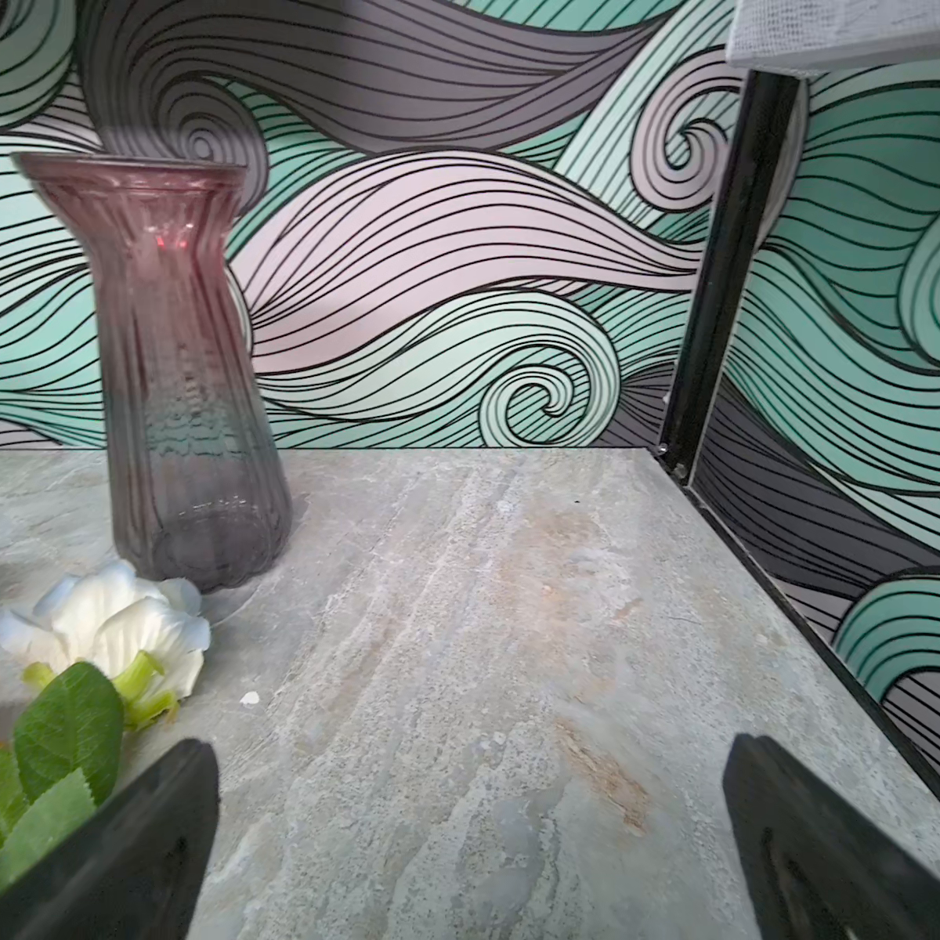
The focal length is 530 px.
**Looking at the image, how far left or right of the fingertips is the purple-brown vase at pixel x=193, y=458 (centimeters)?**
15.0cm left

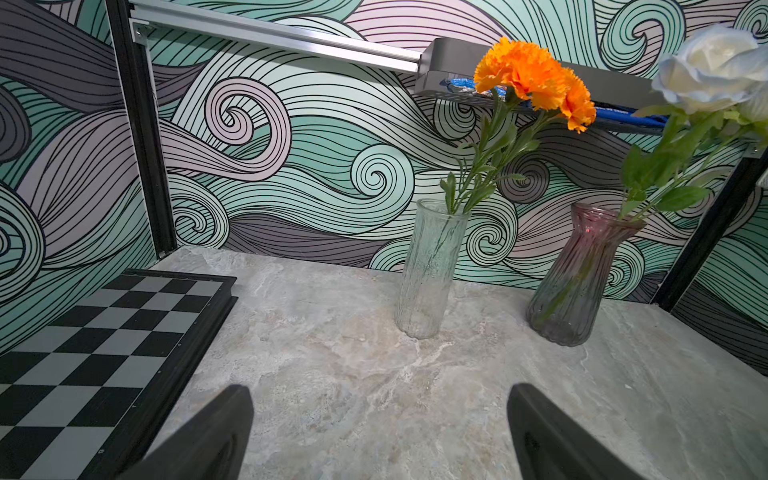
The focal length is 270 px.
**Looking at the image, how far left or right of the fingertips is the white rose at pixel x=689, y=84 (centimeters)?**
27.5cm right

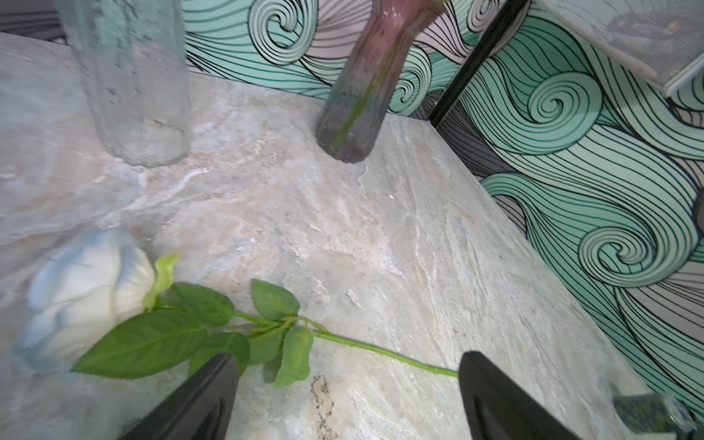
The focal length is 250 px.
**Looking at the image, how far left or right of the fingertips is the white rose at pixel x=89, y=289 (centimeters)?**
13.8cm left

